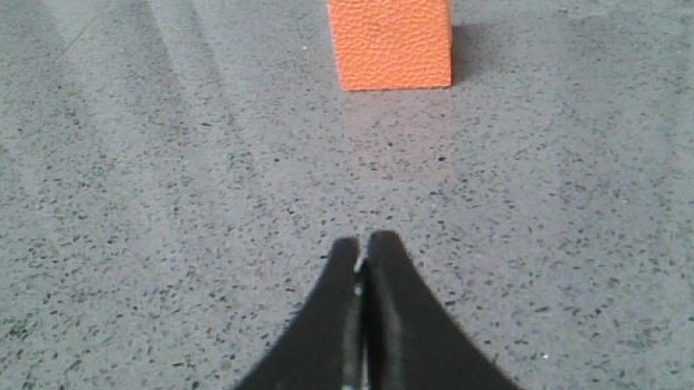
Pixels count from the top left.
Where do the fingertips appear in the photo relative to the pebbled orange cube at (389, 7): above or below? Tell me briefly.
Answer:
In the photo, the fingertips are below the pebbled orange cube at (389, 7).
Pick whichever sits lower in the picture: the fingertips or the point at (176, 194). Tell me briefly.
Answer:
The fingertips are lower in the picture.
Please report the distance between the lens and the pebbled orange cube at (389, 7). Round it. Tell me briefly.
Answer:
Close to 31 centimetres.
